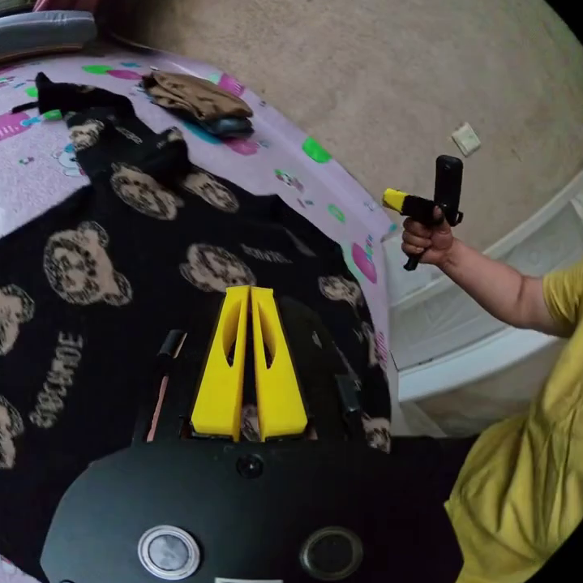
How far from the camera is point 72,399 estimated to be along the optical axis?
10.9 centimetres

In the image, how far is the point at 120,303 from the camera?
171 mm

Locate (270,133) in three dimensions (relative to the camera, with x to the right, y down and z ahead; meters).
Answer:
(-0.060, -0.566, 0.699)

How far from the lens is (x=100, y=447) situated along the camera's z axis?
0.105m

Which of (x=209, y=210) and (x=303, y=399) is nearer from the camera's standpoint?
(x=303, y=399)

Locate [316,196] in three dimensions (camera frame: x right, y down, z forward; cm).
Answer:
(8.1, -28.4, 65.2)

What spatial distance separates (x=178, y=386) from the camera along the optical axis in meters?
0.067

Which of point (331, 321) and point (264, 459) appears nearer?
point (264, 459)

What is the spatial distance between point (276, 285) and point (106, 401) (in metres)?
0.247

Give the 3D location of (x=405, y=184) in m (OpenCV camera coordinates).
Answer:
(0.418, -0.376, 0.715)

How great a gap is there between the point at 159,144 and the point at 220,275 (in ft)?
0.783

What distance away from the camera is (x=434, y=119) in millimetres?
542

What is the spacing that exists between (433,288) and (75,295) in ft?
3.742

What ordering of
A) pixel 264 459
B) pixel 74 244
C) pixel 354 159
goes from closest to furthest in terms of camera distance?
1. pixel 264 459
2. pixel 74 244
3. pixel 354 159

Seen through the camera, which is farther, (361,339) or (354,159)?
(354,159)

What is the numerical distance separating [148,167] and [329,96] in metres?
0.680

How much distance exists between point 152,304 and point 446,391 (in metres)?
1.869

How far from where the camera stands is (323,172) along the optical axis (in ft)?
2.502

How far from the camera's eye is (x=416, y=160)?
2.135 ft

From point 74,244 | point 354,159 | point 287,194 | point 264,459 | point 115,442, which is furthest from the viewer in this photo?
point 354,159

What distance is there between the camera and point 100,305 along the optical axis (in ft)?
0.514

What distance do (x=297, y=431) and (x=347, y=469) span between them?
0.020 metres

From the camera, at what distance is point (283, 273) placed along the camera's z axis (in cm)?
34.2
